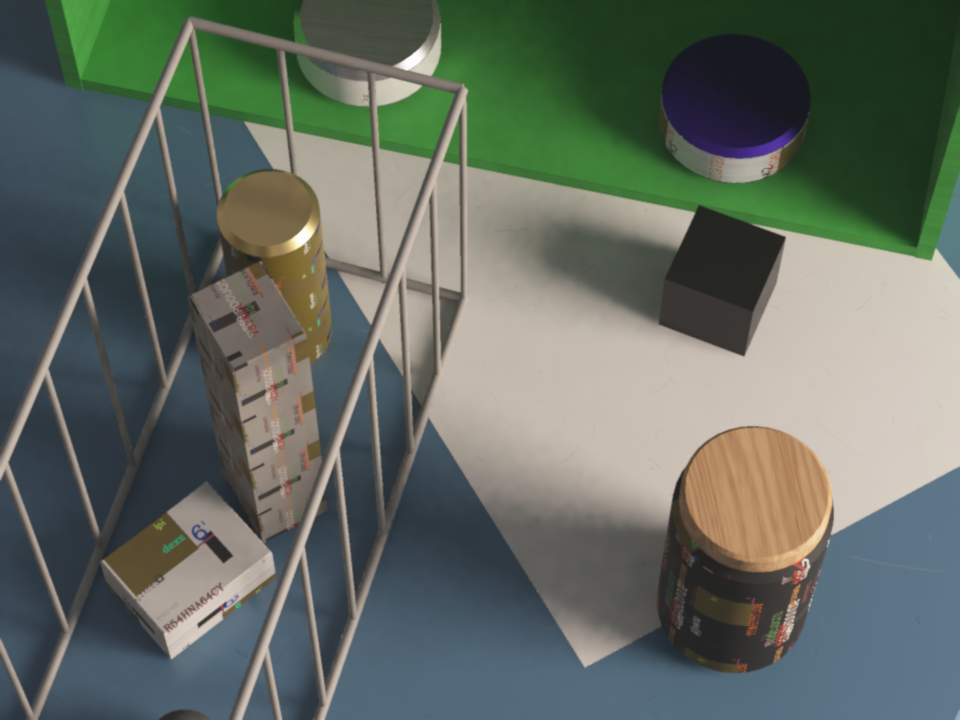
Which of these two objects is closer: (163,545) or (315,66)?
(163,545)

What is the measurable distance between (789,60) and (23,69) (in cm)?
45.0

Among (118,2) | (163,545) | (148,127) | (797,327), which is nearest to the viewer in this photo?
(148,127)

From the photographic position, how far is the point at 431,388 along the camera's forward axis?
1410mm

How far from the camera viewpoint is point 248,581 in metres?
1.339

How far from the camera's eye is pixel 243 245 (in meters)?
1.307

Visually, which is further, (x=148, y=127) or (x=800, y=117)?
(x=800, y=117)

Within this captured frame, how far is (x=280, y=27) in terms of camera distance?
1520 mm

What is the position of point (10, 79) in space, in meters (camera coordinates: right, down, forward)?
(-0.277, -0.166, 1.514)

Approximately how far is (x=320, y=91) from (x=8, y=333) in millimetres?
229

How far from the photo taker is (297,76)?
150.3 cm

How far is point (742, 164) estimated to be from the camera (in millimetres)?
1447

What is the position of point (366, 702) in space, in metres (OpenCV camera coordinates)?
(-0.059, 0.178, 1.331)

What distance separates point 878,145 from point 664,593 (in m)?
0.325

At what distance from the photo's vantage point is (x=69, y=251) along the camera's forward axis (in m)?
1.459

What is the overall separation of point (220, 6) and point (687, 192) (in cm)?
30.2

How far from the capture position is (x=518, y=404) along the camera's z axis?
141.3 cm
